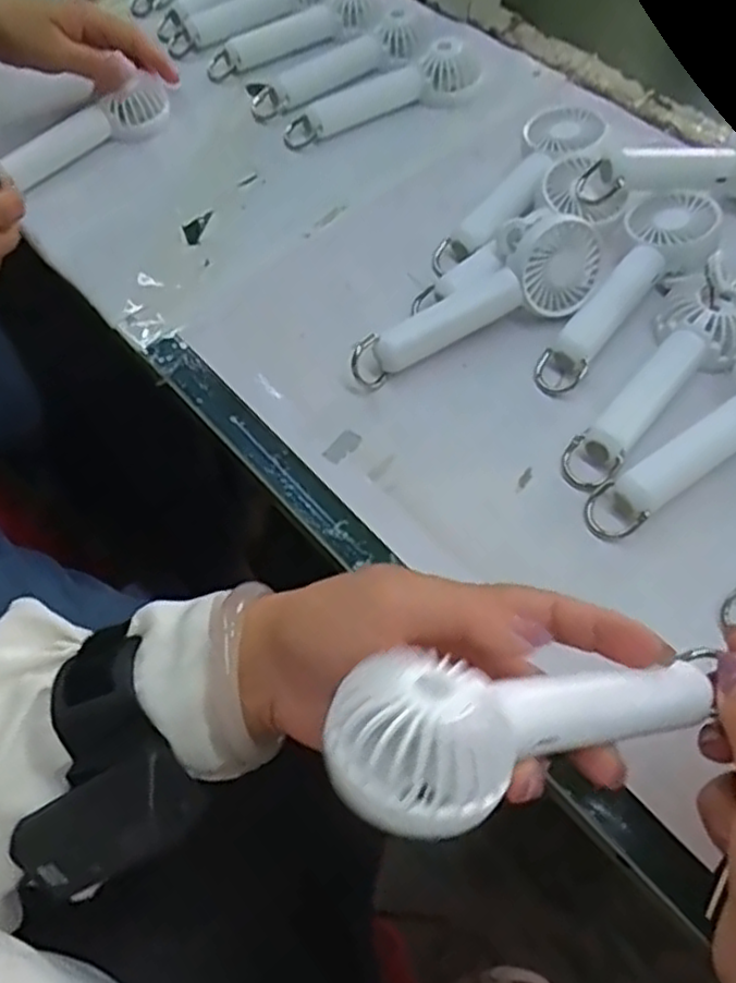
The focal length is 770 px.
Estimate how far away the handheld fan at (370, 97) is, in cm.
59.4
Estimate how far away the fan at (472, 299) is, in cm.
45.6
